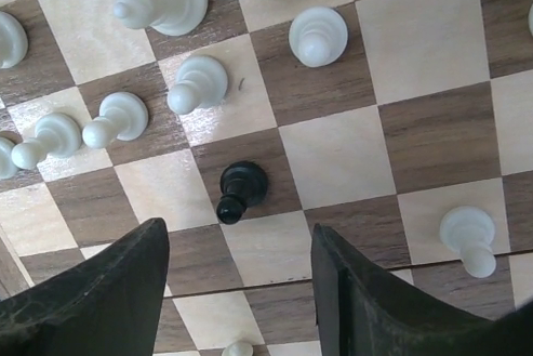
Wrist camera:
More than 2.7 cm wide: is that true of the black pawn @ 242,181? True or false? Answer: False.
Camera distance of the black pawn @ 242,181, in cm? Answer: It's about 14.7 cm away.
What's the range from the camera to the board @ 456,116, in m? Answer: Close to 0.132 m.
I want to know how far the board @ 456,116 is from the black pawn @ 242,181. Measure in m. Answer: About 0.066 m apart.
